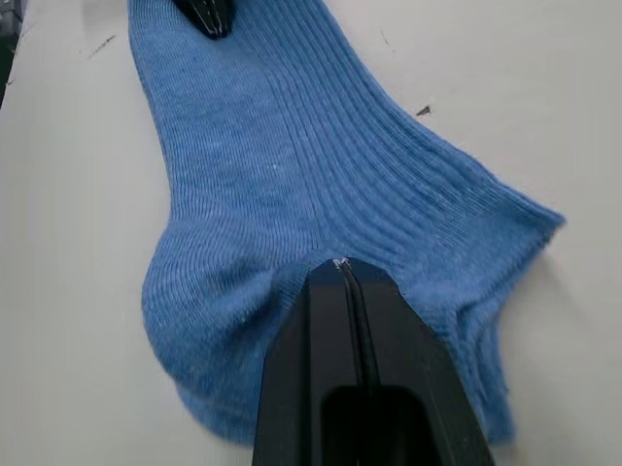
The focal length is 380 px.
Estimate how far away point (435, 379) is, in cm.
5.9
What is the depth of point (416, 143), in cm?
11.3
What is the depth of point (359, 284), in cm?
7.7
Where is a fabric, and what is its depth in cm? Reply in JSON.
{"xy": [298, 169], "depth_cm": 12.0}
